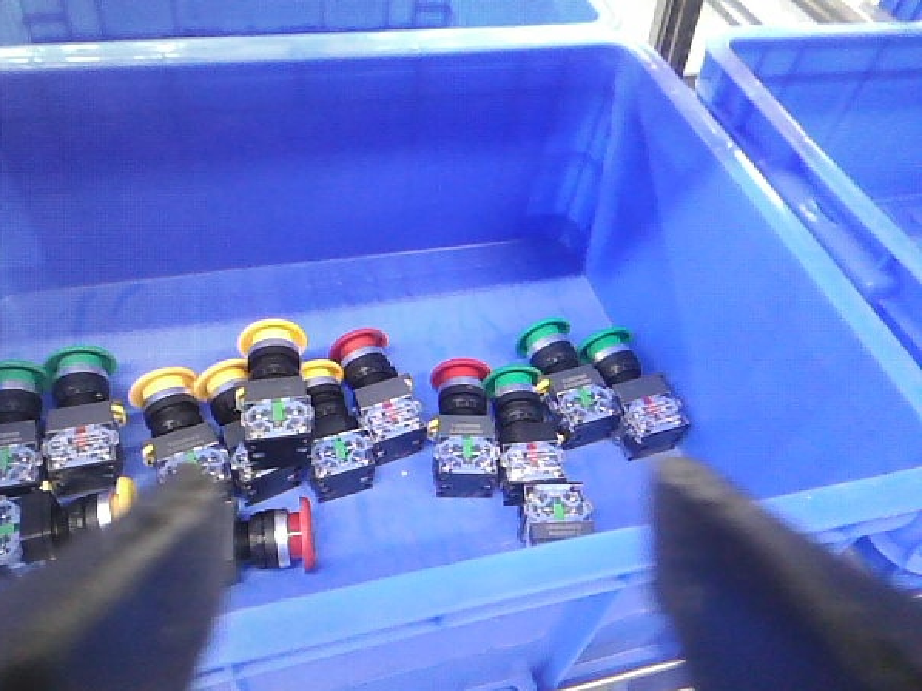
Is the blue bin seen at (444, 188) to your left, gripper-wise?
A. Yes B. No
B

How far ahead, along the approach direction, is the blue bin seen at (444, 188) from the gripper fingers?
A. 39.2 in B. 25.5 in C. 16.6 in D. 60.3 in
C

